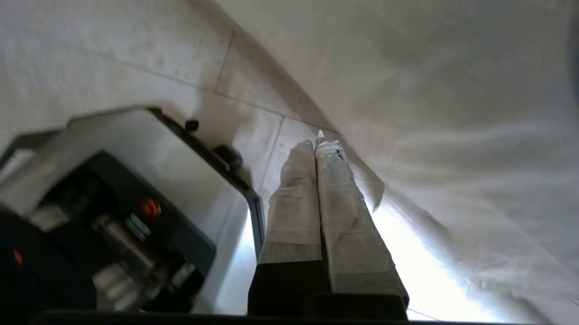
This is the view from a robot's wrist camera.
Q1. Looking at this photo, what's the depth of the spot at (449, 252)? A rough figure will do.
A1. approx. 65 cm

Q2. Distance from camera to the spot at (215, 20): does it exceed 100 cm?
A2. nope

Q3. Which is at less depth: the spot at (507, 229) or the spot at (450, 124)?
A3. the spot at (450, 124)

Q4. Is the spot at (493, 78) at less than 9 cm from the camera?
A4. nope

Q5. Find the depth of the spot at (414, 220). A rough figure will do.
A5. approx. 66 cm

